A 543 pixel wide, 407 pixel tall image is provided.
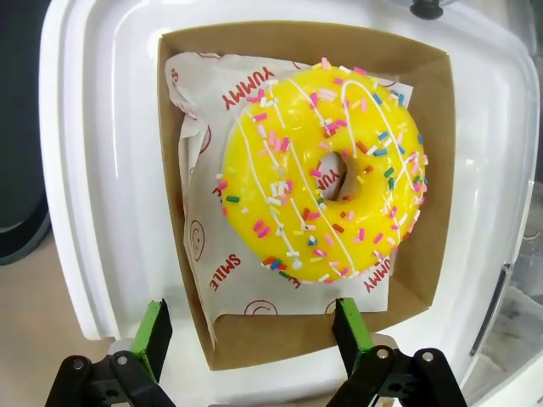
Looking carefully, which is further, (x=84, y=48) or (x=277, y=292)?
(x=277, y=292)

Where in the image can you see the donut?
(327, 178)

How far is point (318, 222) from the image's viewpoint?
125mm

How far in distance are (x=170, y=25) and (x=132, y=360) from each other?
13.6 centimetres

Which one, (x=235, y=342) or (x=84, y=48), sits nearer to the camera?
(x=84, y=48)

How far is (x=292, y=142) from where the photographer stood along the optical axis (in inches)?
4.62

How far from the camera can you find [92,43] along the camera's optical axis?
10.8cm

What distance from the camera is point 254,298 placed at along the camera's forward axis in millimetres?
158

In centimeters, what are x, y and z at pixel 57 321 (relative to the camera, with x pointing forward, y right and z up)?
(15.3, -13.0, -6.8)

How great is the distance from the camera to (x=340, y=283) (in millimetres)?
158

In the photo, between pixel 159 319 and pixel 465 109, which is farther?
pixel 465 109

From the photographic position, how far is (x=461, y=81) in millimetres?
159

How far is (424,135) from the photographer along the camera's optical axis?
14.5cm

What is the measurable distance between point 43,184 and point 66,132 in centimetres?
4.3

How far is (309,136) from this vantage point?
118mm

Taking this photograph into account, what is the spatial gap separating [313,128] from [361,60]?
5.3 cm

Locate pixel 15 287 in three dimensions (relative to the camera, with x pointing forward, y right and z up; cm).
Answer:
(14.5, -15.8, -4.7)

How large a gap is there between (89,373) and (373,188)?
0.415 feet
